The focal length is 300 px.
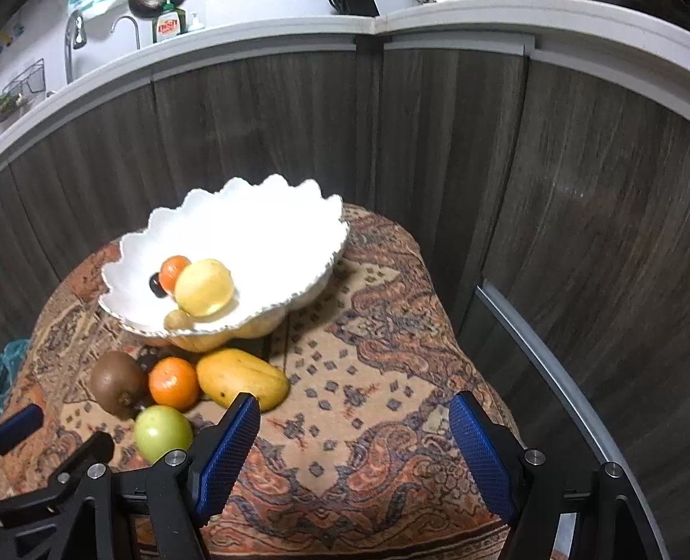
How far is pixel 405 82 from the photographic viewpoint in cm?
44.3

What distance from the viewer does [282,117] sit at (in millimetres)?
537

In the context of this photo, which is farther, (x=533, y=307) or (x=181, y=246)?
(x=181, y=246)

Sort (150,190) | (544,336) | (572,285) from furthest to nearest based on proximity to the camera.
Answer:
(150,190), (544,336), (572,285)

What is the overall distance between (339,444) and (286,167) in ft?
1.847

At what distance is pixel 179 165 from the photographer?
51.6 centimetres

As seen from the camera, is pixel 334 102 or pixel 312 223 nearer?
pixel 312 223

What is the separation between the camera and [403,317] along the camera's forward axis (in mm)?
287

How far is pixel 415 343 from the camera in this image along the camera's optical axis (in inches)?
10.36

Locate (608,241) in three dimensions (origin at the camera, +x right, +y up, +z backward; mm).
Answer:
(243, 45, -201)

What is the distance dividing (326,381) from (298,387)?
0.077ft

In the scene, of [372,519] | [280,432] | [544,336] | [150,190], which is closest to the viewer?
[372,519]

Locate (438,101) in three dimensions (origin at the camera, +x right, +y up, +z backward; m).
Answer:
(0.135, 0.272, -0.382)

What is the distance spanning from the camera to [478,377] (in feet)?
0.772

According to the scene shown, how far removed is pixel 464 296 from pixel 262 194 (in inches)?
13.39

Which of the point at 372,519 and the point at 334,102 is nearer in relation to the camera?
the point at 372,519

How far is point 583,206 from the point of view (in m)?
0.222

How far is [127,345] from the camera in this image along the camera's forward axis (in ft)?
0.874

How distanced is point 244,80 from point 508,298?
1.915ft

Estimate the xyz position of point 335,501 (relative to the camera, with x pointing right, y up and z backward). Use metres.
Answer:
(-0.007, -0.145, -0.161)

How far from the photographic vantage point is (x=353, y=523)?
0.148m

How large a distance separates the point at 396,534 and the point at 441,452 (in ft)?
0.225

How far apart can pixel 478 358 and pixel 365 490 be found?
349 millimetres
